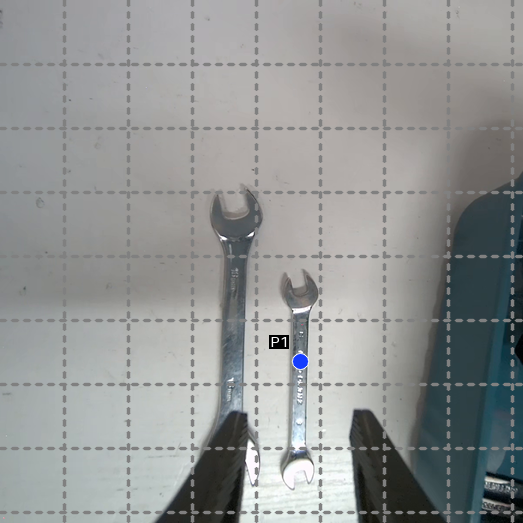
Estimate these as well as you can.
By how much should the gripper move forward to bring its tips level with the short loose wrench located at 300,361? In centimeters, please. 8.0 centimetres
